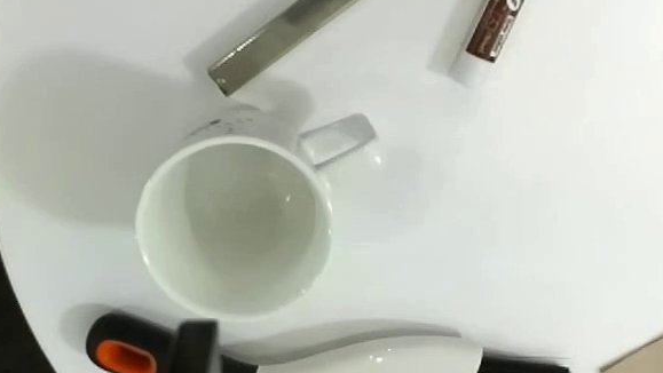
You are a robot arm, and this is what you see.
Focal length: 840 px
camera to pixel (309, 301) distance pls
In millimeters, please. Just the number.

501

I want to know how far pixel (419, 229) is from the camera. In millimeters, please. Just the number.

490

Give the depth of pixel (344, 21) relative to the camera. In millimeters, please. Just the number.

449

